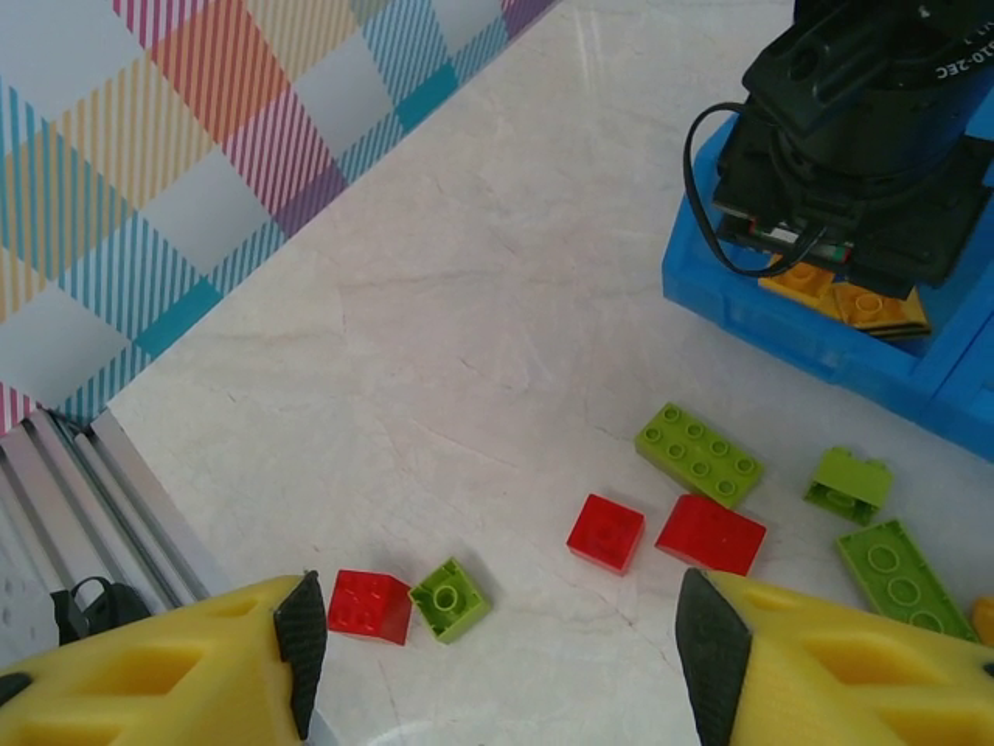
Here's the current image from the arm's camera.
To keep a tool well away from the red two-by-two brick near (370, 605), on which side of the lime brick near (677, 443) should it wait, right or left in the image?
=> Right
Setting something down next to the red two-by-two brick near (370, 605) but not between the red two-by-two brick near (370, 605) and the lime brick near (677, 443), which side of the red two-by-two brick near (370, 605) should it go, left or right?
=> Left
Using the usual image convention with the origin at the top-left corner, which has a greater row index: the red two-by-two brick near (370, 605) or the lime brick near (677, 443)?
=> The red two-by-two brick
